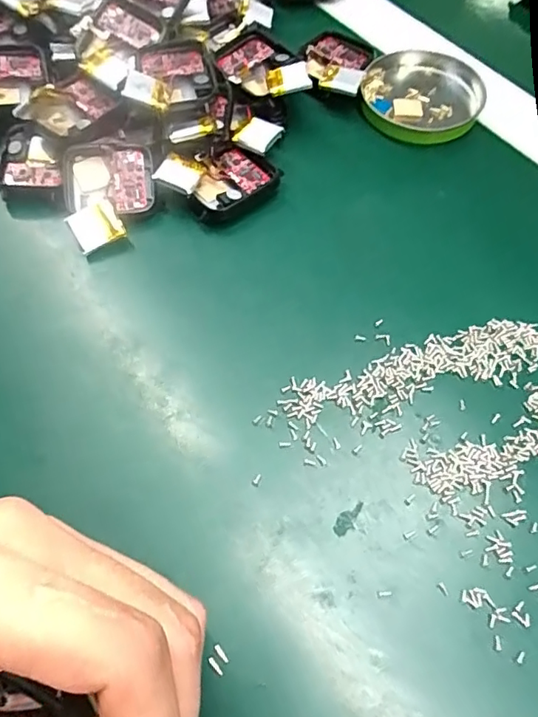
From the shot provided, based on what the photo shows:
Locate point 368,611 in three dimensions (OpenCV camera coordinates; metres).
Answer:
(0.033, 0.085, 0.184)

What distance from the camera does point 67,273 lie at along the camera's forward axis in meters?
0.252

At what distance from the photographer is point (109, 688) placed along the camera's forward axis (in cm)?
10.8

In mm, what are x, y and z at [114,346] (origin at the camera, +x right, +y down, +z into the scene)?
(-66, -5, 234)

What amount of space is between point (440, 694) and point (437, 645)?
0.014 metres

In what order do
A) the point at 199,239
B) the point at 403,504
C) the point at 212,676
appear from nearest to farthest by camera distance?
the point at 212,676
the point at 403,504
the point at 199,239

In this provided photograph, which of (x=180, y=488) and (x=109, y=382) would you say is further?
(x=109, y=382)

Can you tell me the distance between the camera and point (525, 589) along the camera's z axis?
0.610 feet

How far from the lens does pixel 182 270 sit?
255 millimetres

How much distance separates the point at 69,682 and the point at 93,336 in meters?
0.153

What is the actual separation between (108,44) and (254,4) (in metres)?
0.096

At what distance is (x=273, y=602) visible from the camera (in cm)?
18.4

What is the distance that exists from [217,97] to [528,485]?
0.731 ft

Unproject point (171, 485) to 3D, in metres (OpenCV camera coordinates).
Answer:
(-0.036, 0.047, 0.203)

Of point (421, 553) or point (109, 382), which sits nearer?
point (421, 553)

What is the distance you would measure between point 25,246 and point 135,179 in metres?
0.061

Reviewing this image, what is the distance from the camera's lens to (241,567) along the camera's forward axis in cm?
18.8

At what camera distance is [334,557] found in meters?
0.191

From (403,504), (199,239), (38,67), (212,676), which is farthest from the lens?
(38,67)

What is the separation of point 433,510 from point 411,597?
0.102 ft

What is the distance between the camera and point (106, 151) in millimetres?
264

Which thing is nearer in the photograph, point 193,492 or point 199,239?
point 193,492

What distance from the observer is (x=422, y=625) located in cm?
18.1
